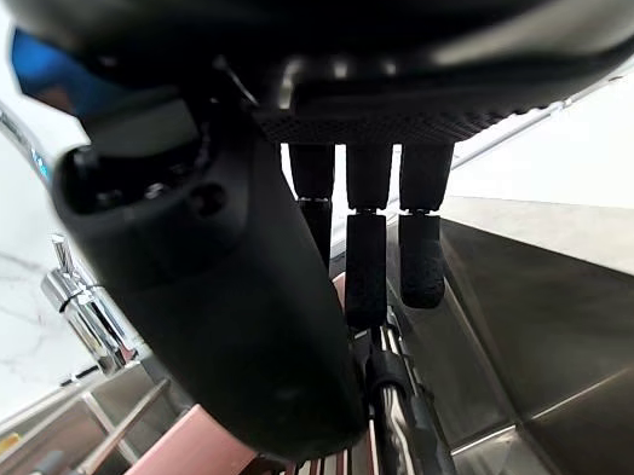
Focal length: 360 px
Let me know how far beyond the spot at pixel (588, 302) the spot at pixel (92, 403) sits along the viewing direction. Report lengths in centimeters. No need to be exact.
Answer:
25 cm.
How much further away from here is the spot at pixel (99, 326) than the spot at pixel (434, 197) in centimeters? No need to be exact.
Answer:
23 cm.
If I'm looking through this camera, how far away is the spot at pixel (212, 233) in centimeters? No need to be exact.
Answer:
5 cm.
Give the depth of the spot at pixel (10, 116) relative to the camera. Report lengths in centimeters. No need to be exact.
Answer:
39 cm.
